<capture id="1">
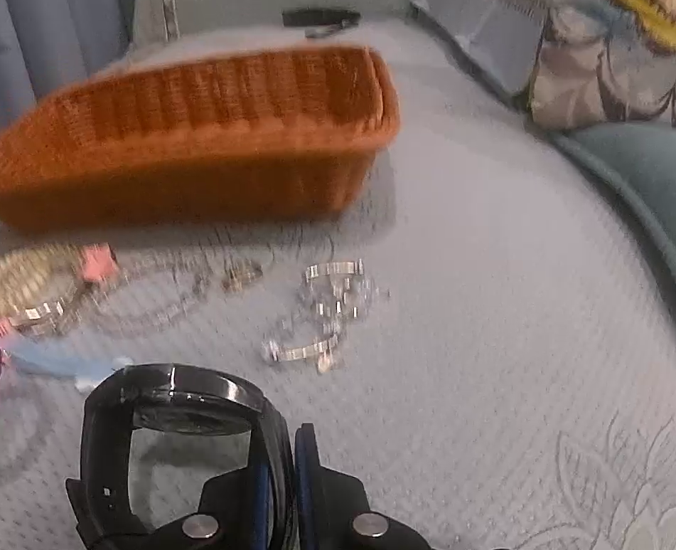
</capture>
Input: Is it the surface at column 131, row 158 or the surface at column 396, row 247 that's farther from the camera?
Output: the surface at column 396, row 247
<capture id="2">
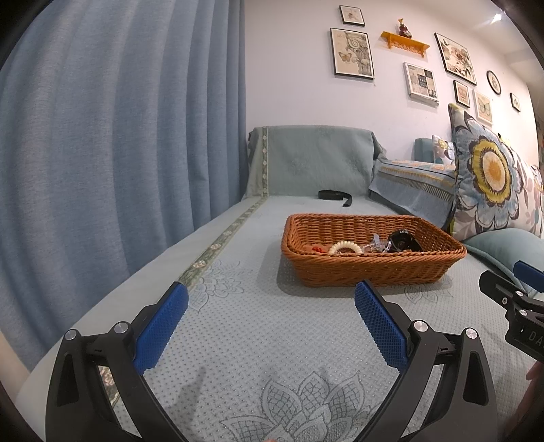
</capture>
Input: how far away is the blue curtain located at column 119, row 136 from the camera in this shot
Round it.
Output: 38cm
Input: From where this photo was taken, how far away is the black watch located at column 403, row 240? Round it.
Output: 31cm
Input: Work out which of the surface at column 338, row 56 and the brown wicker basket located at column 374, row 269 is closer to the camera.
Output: the brown wicker basket located at column 374, row 269
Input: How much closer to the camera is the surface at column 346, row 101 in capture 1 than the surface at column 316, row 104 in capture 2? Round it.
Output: 93cm
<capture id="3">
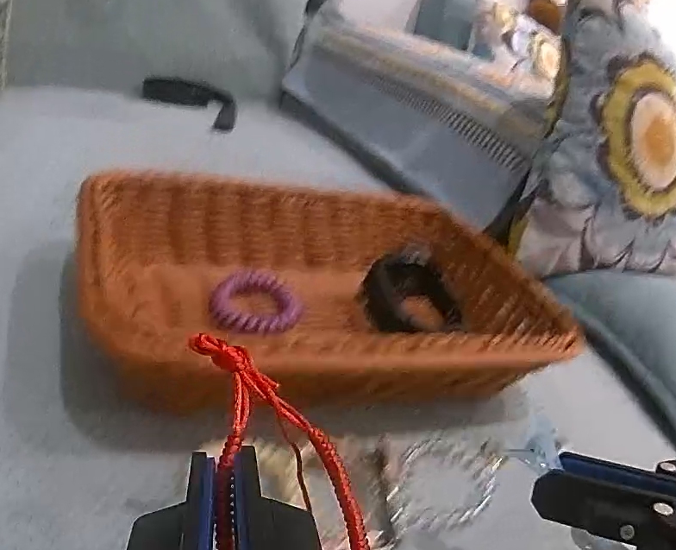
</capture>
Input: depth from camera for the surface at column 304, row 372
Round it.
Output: 21cm
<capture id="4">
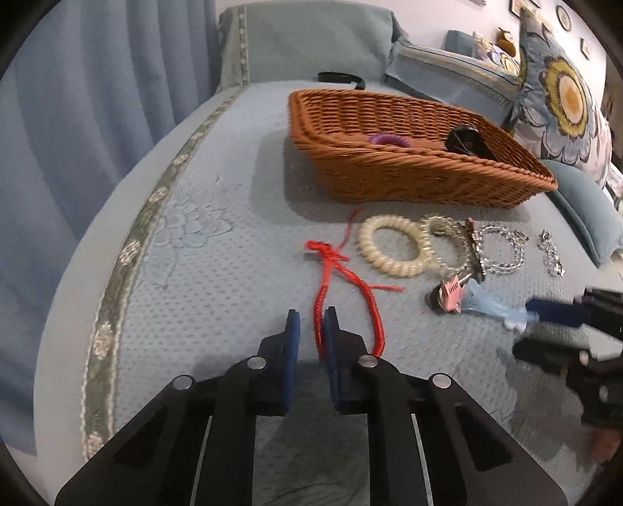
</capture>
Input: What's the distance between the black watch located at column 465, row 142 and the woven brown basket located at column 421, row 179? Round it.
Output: 13cm
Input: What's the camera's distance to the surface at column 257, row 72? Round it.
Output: 79cm
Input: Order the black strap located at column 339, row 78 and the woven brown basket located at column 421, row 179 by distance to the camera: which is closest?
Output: the woven brown basket
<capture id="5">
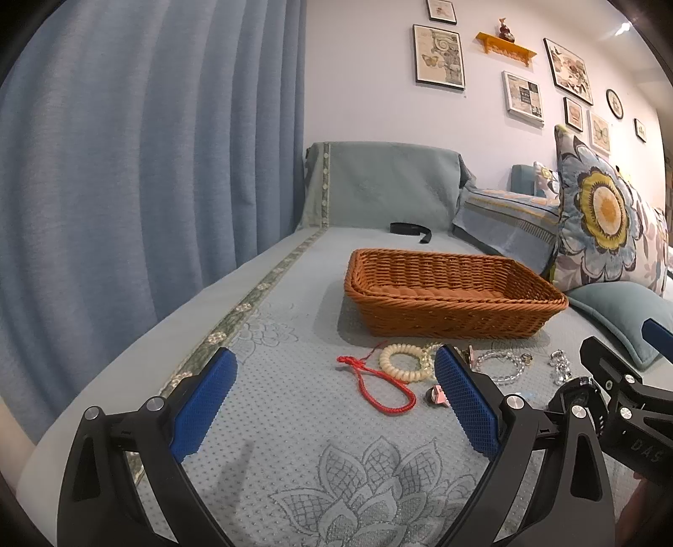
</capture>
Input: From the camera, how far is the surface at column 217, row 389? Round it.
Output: 9cm
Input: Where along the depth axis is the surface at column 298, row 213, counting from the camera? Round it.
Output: 128cm
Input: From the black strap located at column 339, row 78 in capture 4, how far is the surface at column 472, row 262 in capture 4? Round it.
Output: 95cm
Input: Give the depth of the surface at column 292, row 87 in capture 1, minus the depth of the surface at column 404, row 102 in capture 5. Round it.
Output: -85cm
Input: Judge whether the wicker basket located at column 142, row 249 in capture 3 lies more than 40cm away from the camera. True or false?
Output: false
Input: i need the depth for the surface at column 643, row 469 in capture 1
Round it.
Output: 14cm
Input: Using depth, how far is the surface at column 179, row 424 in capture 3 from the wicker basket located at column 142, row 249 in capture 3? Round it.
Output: 15cm
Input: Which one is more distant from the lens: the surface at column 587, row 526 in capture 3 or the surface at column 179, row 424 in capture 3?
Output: the surface at column 179, row 424 in capture 3
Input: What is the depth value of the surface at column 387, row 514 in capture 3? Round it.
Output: 23cm
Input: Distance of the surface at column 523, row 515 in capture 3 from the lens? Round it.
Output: 25cm
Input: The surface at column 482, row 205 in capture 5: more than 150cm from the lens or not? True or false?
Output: false
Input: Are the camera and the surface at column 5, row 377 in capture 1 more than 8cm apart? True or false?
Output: true
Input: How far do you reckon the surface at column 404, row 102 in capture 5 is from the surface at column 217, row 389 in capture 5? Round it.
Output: 157cm
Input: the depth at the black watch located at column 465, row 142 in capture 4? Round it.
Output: 21cm
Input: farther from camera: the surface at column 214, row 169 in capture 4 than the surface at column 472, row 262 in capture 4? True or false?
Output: true
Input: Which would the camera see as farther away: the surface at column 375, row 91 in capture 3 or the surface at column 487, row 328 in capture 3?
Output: the surface at column 375, row 91 in capture 3
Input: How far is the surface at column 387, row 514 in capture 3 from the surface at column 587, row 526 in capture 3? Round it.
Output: 10cm
